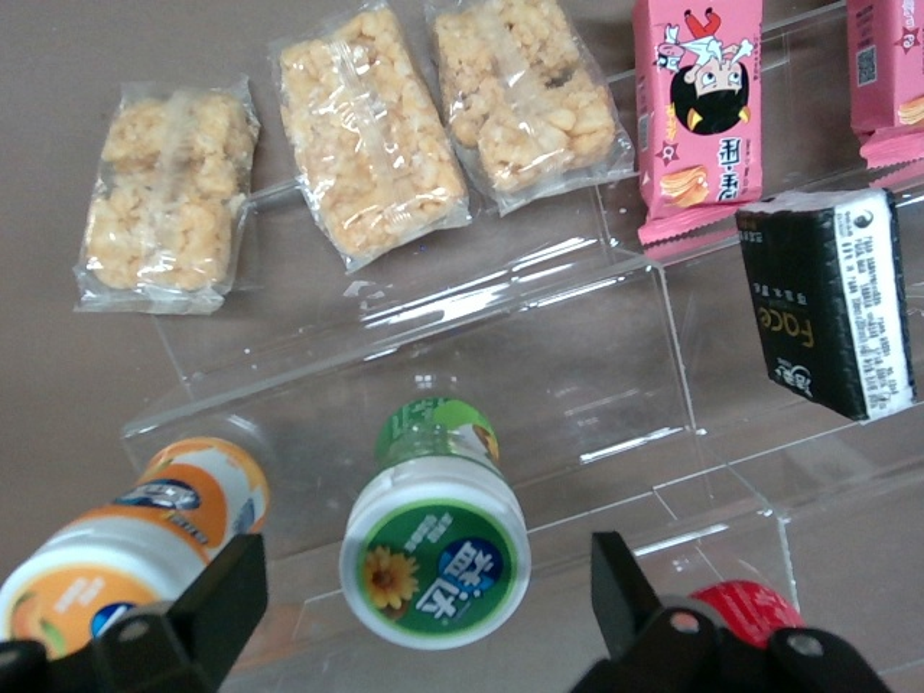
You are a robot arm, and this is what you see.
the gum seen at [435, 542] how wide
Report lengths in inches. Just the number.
2.0
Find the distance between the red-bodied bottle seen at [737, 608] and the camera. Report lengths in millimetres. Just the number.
173
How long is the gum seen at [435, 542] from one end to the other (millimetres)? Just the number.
91
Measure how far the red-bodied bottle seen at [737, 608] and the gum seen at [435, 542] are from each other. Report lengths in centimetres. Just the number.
9.9
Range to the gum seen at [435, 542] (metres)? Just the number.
0.154
